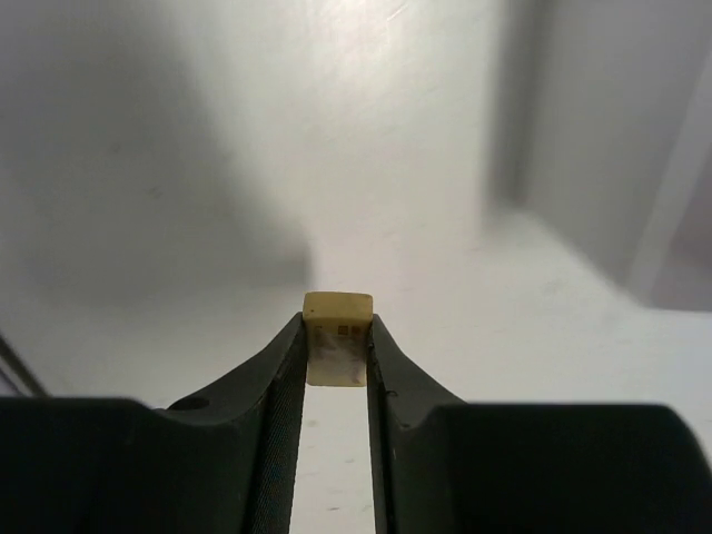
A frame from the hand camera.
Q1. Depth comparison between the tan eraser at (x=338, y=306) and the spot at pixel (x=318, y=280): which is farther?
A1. spot at pixel (x=318, y=280)

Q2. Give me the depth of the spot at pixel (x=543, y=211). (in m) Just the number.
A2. 0.175

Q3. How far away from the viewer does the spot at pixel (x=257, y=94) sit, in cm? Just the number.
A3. 14.7

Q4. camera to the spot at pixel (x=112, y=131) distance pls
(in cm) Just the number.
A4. 14.1

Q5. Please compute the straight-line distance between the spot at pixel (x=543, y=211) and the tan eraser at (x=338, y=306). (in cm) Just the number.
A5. 9.5

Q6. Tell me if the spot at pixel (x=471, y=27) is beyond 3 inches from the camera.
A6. yep

